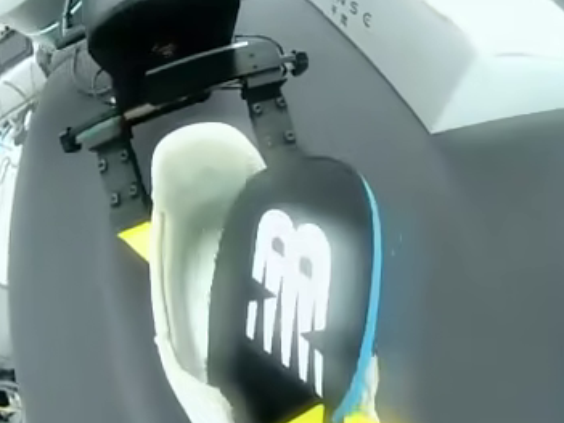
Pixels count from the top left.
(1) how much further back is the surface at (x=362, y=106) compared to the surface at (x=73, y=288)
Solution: Approx. 69 mm
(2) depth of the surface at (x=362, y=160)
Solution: Approx. 267 mm
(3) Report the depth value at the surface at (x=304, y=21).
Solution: Approx. 368 mm
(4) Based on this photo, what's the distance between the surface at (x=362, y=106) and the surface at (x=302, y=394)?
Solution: Approx. 261 mm
